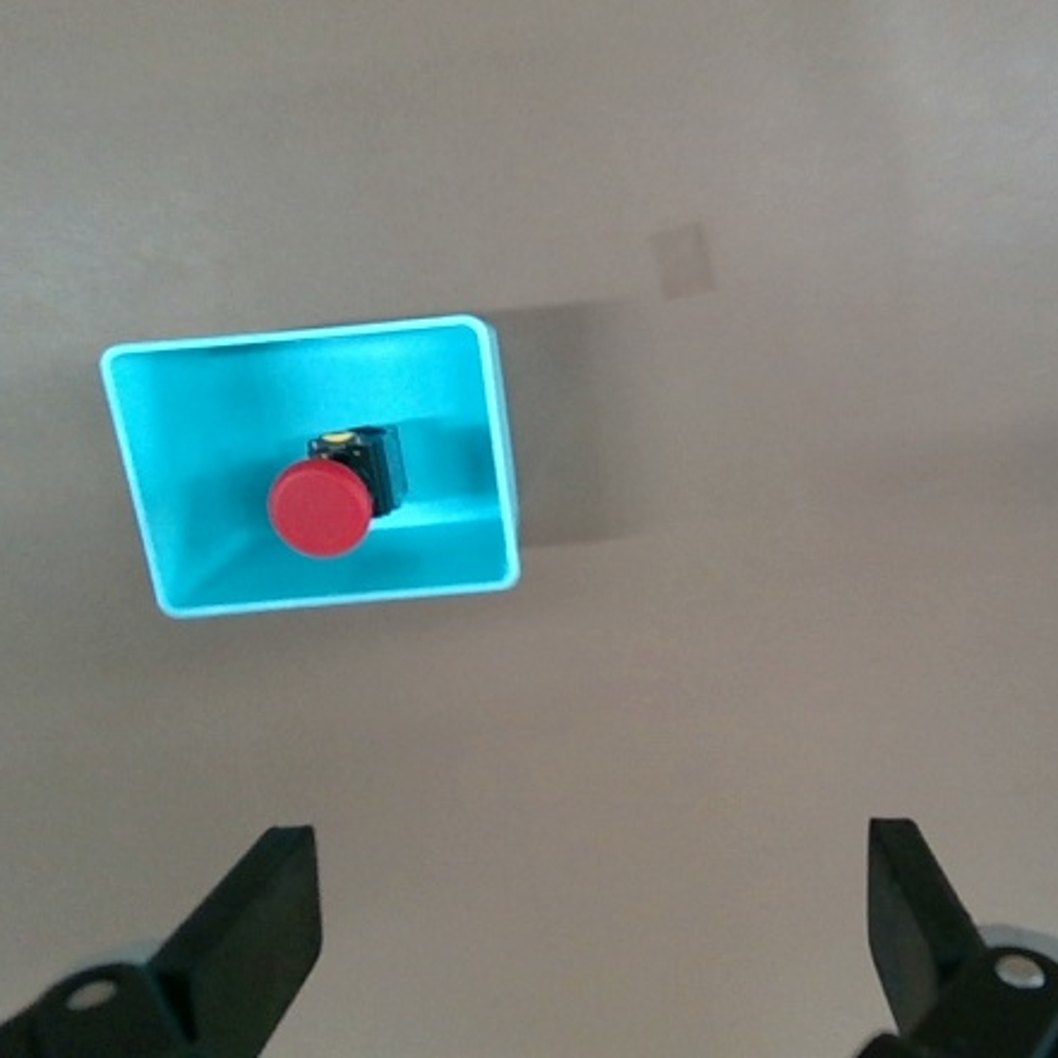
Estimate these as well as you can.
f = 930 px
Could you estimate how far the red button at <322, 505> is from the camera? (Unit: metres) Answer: Approximately 0.357 metres.
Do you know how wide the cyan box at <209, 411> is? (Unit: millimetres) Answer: I'd estimate 148 millimetres.
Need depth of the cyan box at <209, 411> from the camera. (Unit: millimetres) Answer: About 405 millimetres.
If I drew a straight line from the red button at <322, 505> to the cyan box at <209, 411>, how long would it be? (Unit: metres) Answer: roughly 0.092 metres
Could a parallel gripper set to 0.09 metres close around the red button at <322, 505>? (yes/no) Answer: Yes
